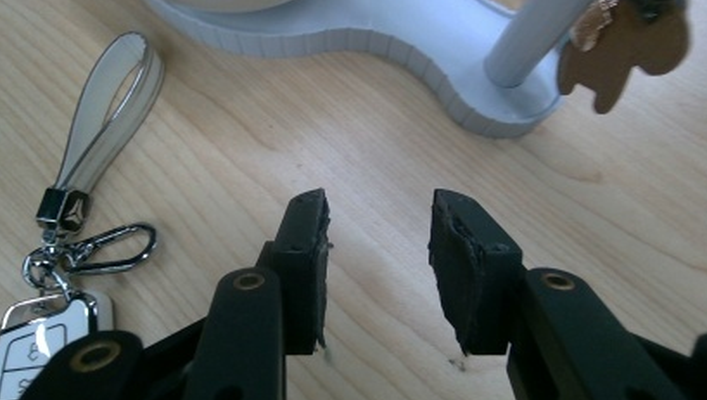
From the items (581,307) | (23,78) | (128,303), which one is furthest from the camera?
(23,78)

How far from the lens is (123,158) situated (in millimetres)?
165

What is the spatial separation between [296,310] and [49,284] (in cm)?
12.9

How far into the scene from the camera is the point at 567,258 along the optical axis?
0.544ft

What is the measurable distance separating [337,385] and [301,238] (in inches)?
3.69

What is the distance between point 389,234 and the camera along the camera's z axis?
16.4 centimetres

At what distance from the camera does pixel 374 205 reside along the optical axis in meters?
0.166

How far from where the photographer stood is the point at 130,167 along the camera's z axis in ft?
0.539

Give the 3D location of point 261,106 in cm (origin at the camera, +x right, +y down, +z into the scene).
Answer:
(-4.3, -4.4, 17.5)

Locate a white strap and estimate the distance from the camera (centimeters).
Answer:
(106, 104), 16.5 centimeters

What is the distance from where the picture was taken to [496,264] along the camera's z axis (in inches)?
2.95

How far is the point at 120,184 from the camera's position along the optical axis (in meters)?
0.162

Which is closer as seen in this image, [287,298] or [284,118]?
[287,298]

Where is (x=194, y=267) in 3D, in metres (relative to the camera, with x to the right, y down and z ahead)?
(-0.066, 0.028, 0.156)

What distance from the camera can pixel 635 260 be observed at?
0.550 ft

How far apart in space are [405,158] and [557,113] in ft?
0.261

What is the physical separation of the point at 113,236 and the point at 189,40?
0.322 feet

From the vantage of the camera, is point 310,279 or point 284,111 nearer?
point 310,279
